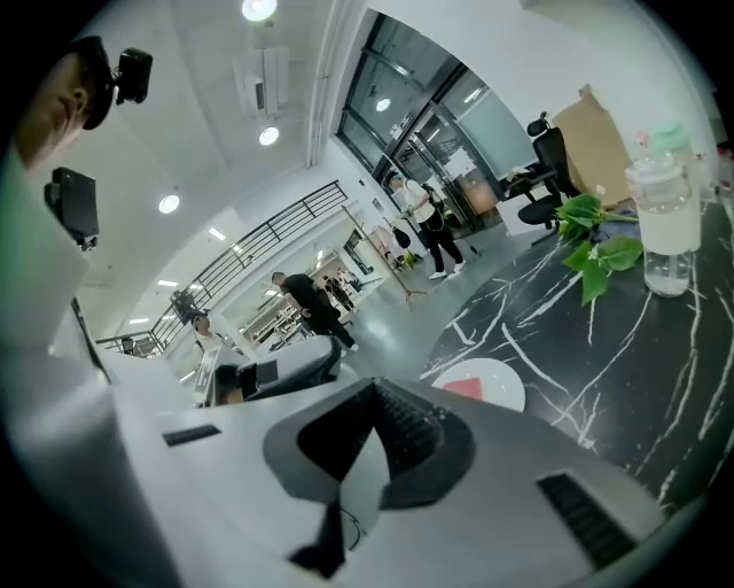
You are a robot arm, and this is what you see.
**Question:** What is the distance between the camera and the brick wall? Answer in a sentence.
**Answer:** I'd need a view that shows the brick wall, and this one doesn't.

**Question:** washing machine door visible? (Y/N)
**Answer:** N

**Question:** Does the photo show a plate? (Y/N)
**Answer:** Y

